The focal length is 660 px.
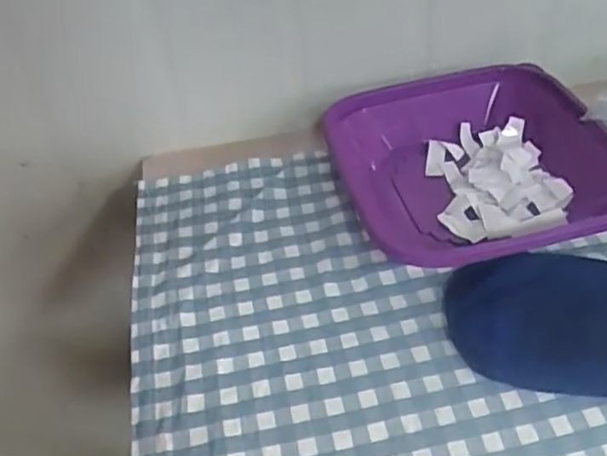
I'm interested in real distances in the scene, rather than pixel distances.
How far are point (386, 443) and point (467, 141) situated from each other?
26.4cm

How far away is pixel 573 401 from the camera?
35.3cm

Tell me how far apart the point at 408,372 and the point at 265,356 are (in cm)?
8.4

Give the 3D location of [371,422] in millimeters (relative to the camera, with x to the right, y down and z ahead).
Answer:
(37, 104, 355)

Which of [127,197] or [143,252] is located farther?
[127,197]

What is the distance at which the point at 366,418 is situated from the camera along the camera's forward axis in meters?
0.357

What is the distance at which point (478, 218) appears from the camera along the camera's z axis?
0.463 meters

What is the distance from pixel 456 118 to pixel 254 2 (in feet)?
0.636

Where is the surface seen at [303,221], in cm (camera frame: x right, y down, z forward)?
(0.0, -0.5, 47.5)

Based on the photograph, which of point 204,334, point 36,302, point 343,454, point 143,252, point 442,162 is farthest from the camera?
point 36,302

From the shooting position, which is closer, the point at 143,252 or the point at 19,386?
the point at 143,252

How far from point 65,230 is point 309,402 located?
1.063ft

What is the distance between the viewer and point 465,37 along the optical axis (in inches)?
21.33

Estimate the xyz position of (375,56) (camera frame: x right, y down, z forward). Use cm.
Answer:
(5.6, -13.2, 50.6)

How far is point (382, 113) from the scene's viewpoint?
515 mm

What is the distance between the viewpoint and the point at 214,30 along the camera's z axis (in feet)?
1.621

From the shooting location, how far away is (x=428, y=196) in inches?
18.83

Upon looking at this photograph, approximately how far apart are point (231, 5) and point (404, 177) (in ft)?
0.578

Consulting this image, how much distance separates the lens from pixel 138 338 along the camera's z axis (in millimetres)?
408

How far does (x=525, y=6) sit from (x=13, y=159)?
0.429 m

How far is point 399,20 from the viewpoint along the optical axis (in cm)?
45.7

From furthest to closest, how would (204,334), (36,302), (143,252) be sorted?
(36,302) > (143,252) > (204,334)
